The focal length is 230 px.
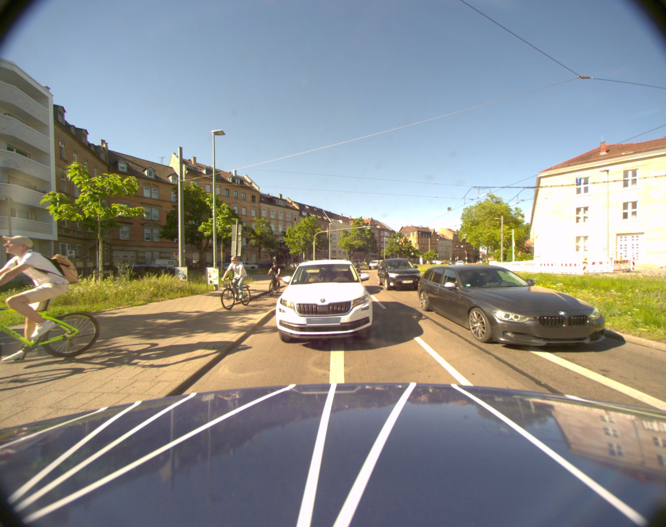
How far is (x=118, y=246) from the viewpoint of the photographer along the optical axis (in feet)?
119

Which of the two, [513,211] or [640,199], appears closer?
[640,199]

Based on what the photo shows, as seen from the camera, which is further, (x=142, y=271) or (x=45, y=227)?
(x=45, y=227)

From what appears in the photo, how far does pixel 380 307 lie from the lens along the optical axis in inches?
341

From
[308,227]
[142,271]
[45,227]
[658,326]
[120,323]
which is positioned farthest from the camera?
[308,227]

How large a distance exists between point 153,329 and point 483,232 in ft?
203

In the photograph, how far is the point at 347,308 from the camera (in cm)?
405

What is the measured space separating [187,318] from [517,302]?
26.8 feet

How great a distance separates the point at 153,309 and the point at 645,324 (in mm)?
12793

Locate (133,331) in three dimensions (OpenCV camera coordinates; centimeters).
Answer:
(-478, 155, 557)

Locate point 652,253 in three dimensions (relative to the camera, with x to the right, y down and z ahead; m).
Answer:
(34.05, -1.40, 25.04)

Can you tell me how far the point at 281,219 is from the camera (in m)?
61.5

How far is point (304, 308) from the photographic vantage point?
3999 mm

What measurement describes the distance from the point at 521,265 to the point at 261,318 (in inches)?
1126

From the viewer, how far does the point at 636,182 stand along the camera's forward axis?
84.5 ft

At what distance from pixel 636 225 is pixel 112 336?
144ft

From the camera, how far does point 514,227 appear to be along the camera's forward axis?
179ft

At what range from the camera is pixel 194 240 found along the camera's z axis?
32.8 metres

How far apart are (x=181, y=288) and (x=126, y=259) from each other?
3733cm

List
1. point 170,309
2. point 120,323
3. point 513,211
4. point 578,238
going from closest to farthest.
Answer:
point 120,323 < point 170,309 < point 578,238 < point 513,211

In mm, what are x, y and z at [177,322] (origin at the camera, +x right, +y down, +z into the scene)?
(-4305, 1551, 6406)

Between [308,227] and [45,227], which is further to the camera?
[308,227]

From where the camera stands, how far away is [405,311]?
7840mm
